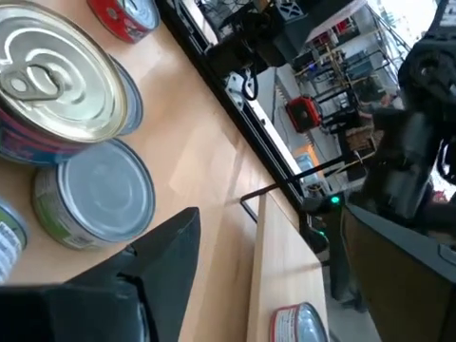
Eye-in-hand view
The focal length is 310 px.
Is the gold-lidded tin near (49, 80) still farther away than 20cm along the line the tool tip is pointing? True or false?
false
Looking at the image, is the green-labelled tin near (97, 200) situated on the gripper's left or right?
left
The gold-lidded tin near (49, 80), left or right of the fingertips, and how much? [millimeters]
left 113mm
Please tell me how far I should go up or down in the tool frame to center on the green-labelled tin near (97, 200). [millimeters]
down 40mm
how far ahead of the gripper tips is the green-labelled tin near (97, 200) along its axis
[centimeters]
9.7cm
